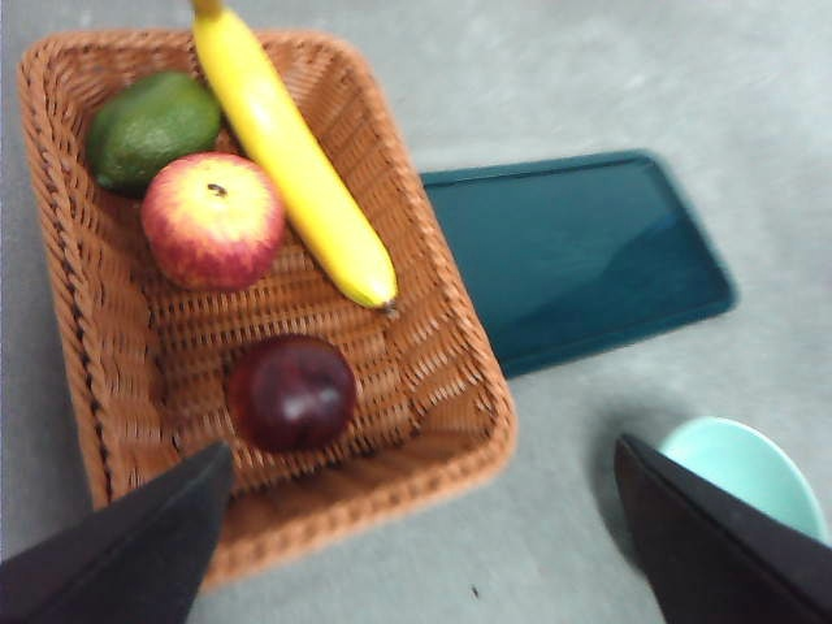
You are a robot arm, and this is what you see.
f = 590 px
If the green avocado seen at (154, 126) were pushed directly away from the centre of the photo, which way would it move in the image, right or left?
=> Left.
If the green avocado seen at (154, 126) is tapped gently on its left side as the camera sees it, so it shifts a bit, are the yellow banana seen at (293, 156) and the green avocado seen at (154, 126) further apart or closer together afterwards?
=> Closer together.
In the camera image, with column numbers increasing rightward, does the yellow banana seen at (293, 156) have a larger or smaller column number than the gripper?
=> Smaller.
